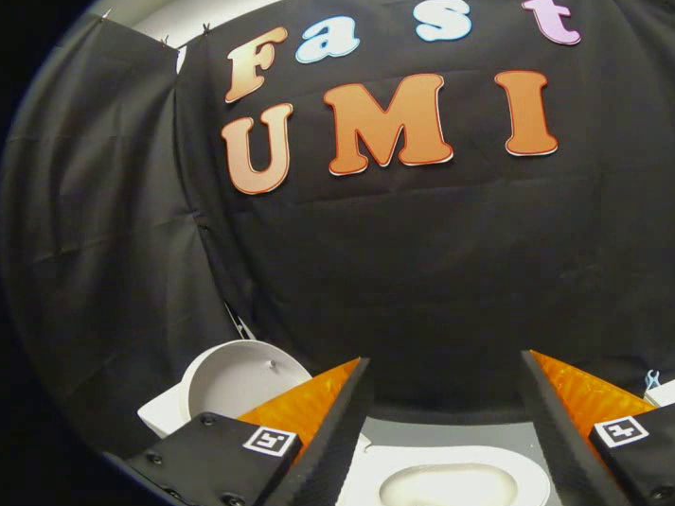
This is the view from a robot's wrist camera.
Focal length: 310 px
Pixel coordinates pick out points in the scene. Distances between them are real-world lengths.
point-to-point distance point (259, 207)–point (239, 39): 103 centimetres.
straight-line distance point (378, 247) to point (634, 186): 92 centimetres.
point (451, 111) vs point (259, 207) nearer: Point (451, 111).
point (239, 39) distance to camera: 116 centimetres.
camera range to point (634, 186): 64 centimetres.
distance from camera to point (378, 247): 103 centimetres.
